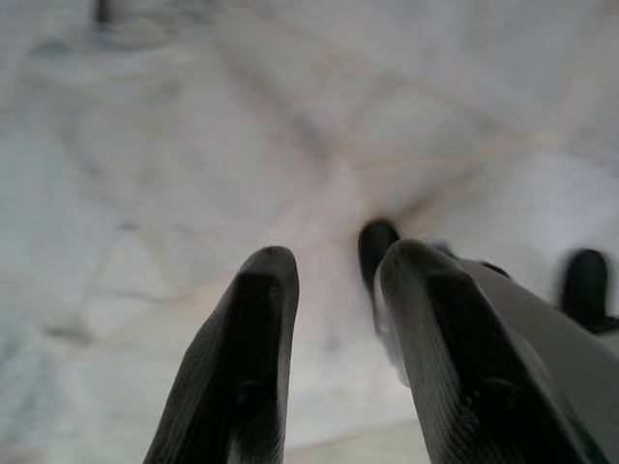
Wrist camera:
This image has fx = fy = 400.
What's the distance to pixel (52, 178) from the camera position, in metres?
0.786 metres
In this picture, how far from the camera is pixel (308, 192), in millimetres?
662 millimetres
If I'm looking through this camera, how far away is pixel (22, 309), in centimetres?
80.7 centimetres
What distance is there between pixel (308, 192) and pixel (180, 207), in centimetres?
25.3 centimetres
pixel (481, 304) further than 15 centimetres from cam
No
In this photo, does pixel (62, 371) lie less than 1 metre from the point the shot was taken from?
Yes
